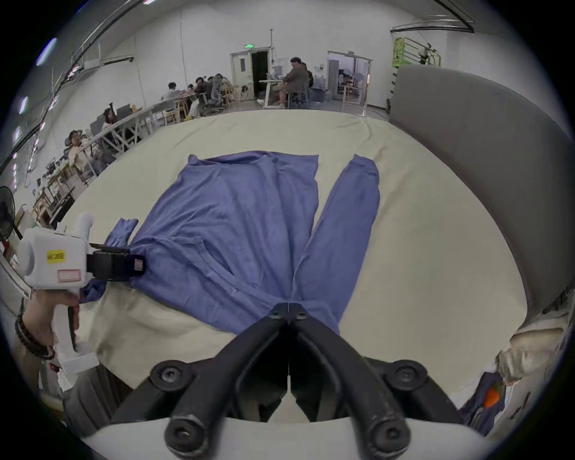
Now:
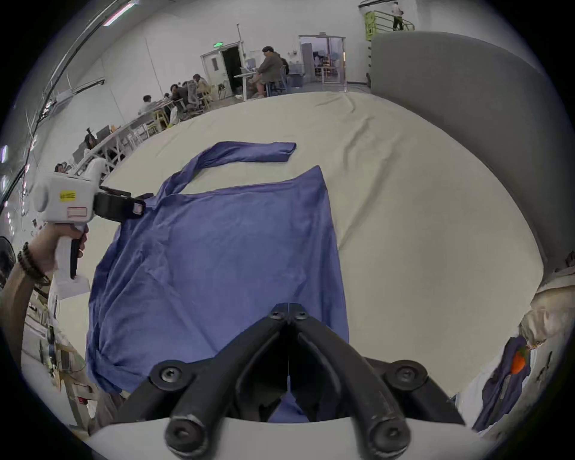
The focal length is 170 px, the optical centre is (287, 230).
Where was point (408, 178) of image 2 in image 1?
[410, 211]
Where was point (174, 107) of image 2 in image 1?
[196, 99]
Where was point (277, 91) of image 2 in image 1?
[298, 103]
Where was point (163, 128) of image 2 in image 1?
[181, 118]
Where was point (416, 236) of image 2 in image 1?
[409, 266]
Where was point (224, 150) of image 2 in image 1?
[240, 156]
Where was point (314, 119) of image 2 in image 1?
[331, 140]
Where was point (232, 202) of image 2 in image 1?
[245, 208]
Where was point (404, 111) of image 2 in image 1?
[417, 144]
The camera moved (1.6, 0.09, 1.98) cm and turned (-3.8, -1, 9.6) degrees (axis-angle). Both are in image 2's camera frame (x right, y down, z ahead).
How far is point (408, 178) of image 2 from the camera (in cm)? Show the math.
Same point in image 1: (410, 211)
Lens distortion: too large to triangulate
Depth ≈ 27.6 cm
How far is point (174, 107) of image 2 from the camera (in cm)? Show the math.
Same point in image 1: (196, 99)
Lens distortion: too large to triangulate
Depth ≈ 297.1 cm
